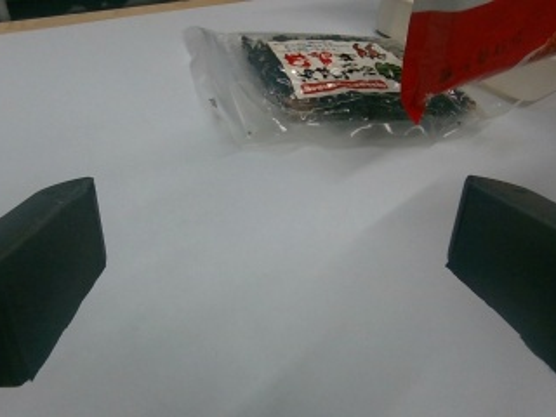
pixel (513, 112) distance to camera: 40.4 cm
pixel (436, 195) distance to camera: 28.3 cm
pixel (94, 242) distance to camera: 7.8 cm
